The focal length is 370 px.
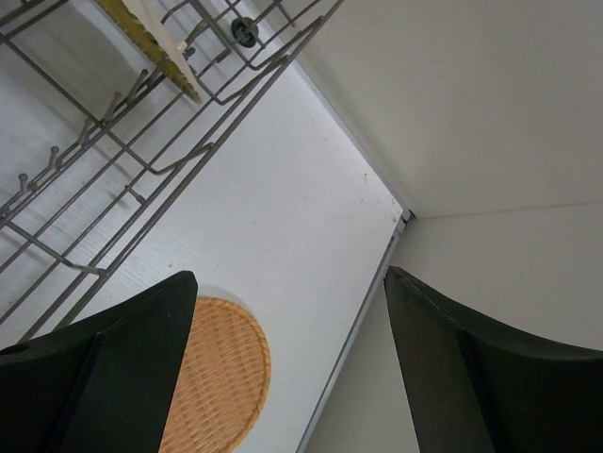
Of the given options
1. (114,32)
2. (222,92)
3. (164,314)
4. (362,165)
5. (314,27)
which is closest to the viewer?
(164,314)

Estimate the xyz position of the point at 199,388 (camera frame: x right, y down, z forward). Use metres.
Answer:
(-0.112, 0.172, 0.400)

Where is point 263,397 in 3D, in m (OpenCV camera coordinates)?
(-0.047, 0.198, 0.435)

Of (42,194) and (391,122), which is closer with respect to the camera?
(42,194)

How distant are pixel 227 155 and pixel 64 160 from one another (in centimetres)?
17.0

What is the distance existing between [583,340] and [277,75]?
1.400 ft

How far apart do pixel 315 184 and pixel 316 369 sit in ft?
0.853

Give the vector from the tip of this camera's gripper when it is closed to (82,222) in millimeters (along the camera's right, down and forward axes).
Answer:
(-202, -26, 197)

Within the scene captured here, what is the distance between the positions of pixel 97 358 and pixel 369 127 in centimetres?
55.4

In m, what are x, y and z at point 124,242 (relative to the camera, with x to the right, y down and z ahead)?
(-0.178, 0.013, 0.369)

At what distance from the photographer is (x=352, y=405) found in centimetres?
53.9

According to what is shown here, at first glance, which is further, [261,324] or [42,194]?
[261,324]

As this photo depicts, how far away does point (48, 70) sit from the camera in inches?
13.14

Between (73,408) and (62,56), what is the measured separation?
1.239ft

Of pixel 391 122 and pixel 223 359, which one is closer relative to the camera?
pixel 223 359

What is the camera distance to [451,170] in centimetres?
56.8

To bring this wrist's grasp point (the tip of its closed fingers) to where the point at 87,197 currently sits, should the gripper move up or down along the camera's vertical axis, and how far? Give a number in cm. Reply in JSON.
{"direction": "up", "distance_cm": 4.9}

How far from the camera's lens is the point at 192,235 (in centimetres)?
41.5

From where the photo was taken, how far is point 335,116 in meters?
0.570

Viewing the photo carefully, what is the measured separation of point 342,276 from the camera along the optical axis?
56.2 centimetres

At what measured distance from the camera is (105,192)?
36.0 cm

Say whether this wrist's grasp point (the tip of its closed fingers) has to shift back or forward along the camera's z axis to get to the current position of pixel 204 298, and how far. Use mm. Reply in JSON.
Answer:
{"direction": "forward", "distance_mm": 246}

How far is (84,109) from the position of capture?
0.338 m

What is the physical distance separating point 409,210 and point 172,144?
451 mm

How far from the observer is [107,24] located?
0.367 meters

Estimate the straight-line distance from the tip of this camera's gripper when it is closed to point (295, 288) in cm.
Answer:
35.9

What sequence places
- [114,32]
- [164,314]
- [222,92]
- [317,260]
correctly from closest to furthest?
[164,314] < [114,32] < [222,92] < [317,260]
